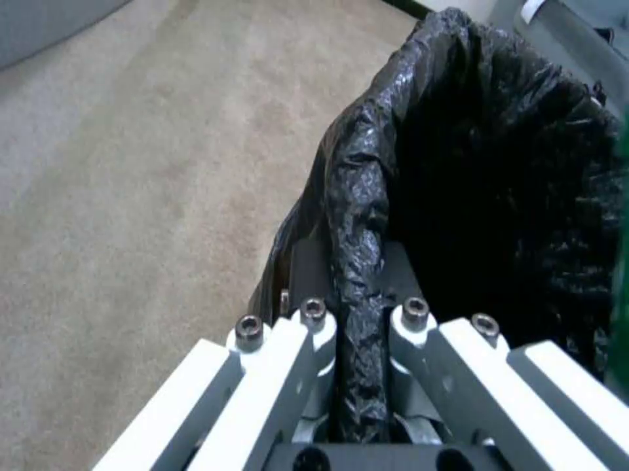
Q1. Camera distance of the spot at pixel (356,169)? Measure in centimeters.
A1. 11.4 cm, roughly.

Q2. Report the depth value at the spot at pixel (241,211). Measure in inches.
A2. 22.3 in or so.

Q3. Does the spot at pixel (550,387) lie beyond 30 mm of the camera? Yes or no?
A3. Yes

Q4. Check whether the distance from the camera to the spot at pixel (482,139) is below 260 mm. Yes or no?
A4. Yes

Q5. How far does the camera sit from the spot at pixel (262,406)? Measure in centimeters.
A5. Around 6.5 cm.

